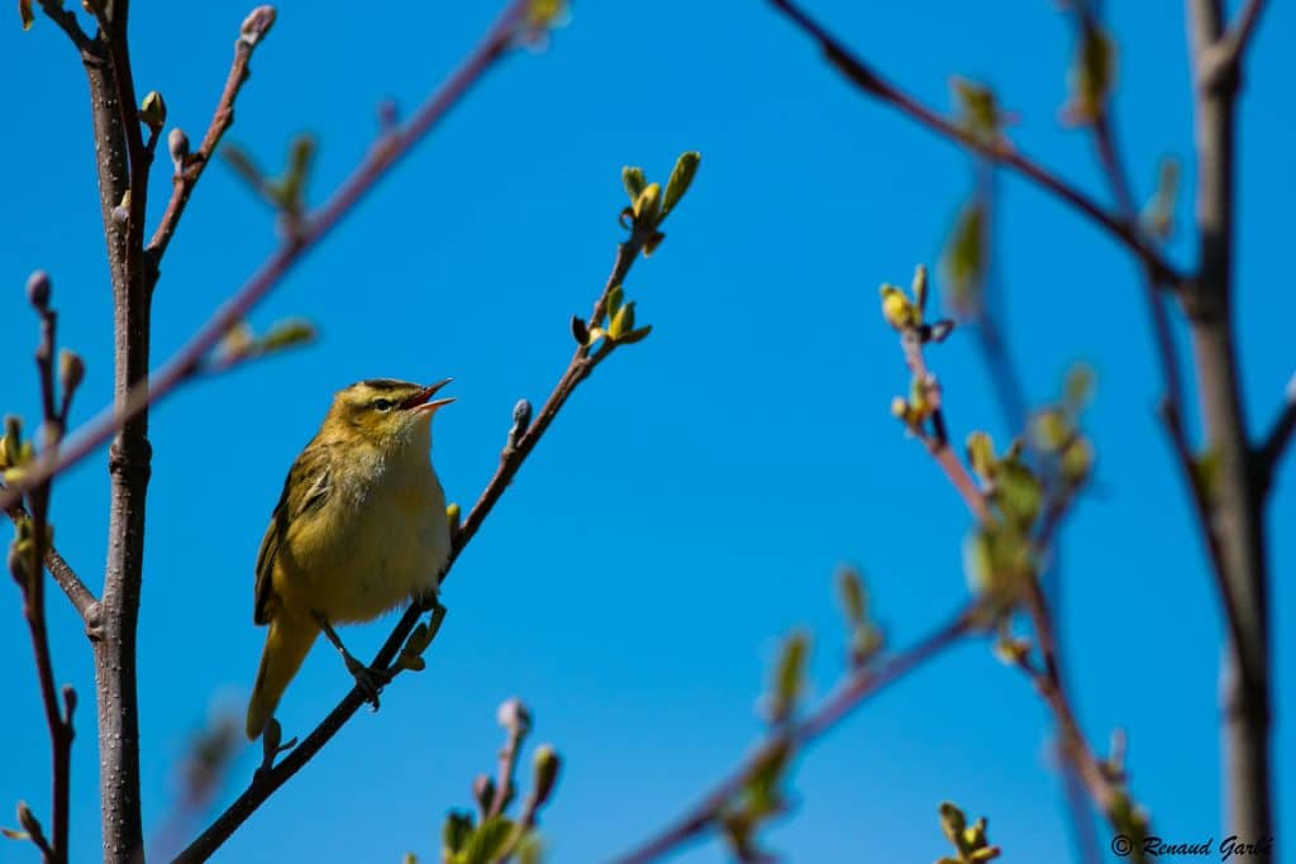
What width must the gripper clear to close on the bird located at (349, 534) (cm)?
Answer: Looks like 4.7 centimetres.
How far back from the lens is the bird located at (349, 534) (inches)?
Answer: 23.4 inches, roughly.
